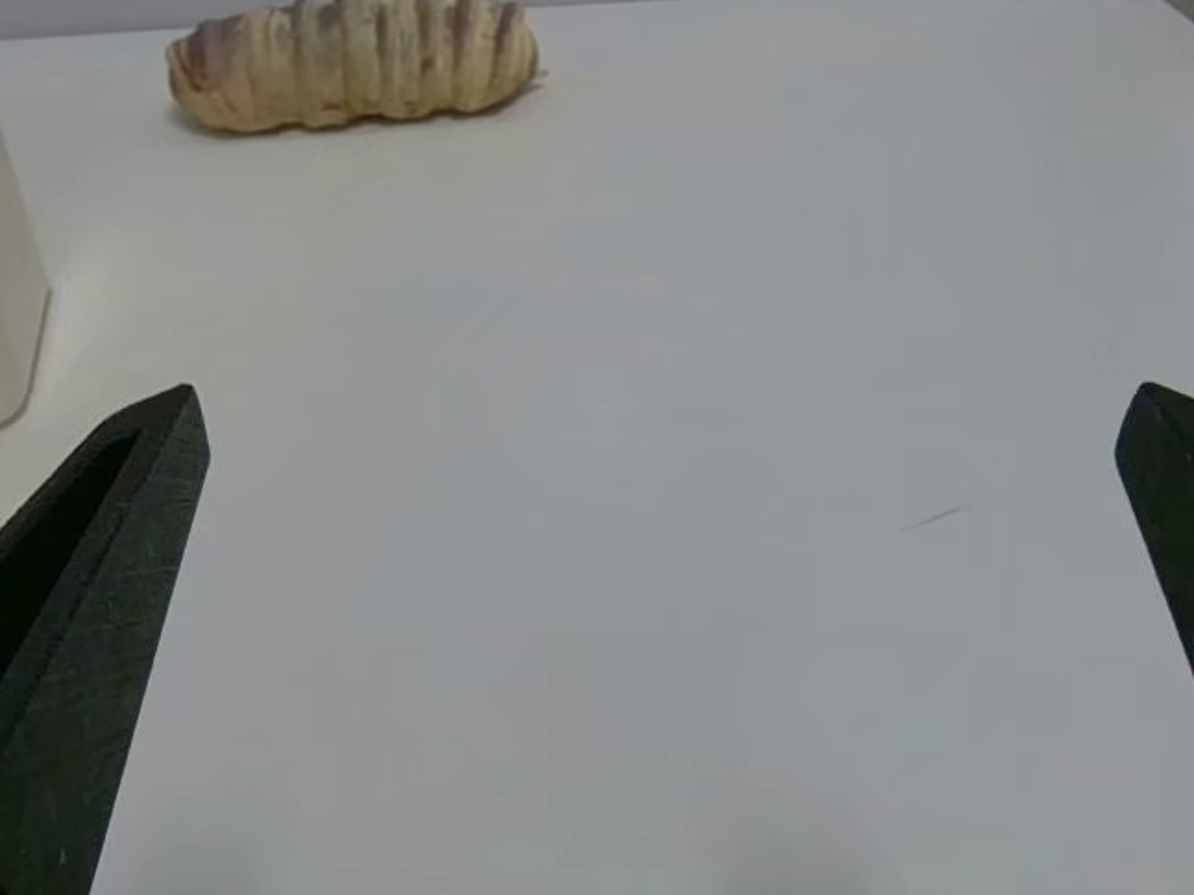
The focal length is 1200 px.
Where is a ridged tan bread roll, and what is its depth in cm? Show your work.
Position in the image: (392, 58)
Edges: (168, 76), (534, 42)
Apparent size = √((534 - 168)² + (76 - 42)²) = 368 px
Physical size ≈ 15.0 cm
Distance from the camera = focal length × physical size / apparent size = 1200 × 15.0 / 368 = 48.9 cm
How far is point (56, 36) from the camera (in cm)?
62.8
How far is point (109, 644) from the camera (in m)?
0.09
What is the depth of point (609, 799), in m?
0.23
